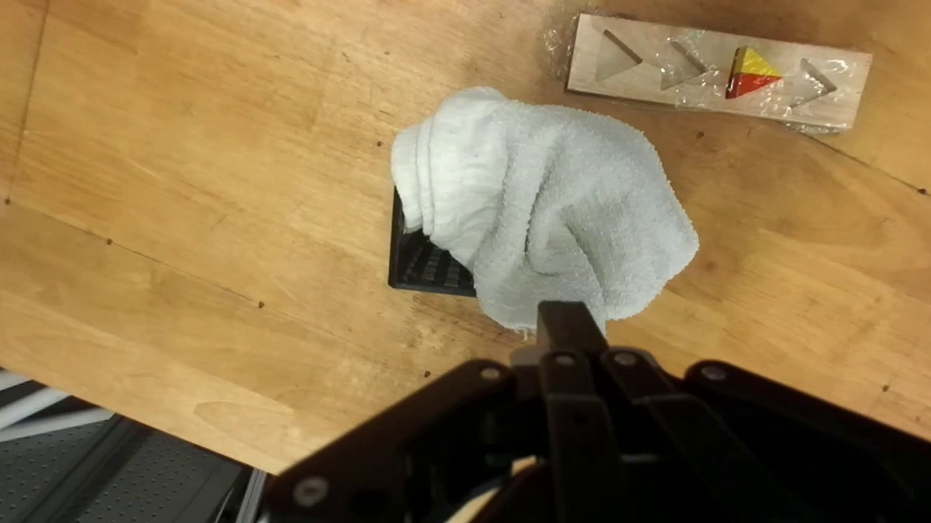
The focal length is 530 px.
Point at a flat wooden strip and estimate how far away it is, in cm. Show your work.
Position in the image: (716, 89)
Endpoints: (573, 51), (861, 92)
Size in pixels = √((861 − 573)² + (92 − 51)²) = 291 px
Physical size ≈ 21.4 cm
Distance = focal length × physical size ÷ size in pixels = 530 × 21.4 ÷ 291 = 39.0 cm
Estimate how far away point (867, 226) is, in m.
0.428
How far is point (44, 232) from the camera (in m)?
0.439
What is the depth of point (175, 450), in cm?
119.6
